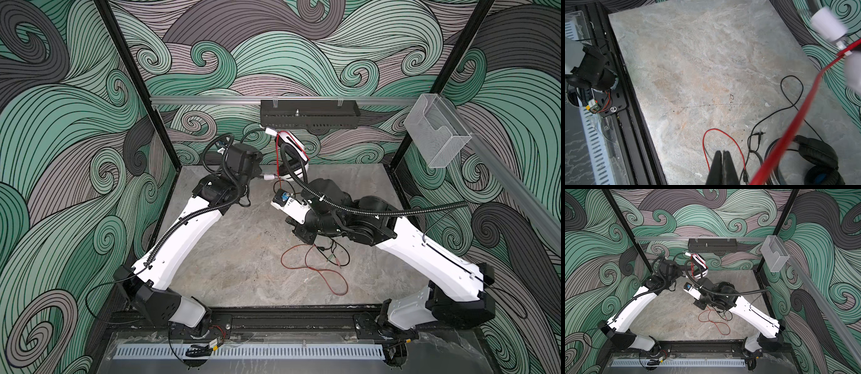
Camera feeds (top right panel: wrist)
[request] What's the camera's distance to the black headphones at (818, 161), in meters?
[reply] 0.374 m
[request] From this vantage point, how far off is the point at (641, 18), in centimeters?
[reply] 50.2 cm
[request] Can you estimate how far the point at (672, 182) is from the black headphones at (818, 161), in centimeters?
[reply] 43.9 cm
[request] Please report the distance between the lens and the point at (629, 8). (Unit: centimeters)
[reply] 55.9 cm
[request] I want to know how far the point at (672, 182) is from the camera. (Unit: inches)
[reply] 15.0 in
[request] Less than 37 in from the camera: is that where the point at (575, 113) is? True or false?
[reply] True
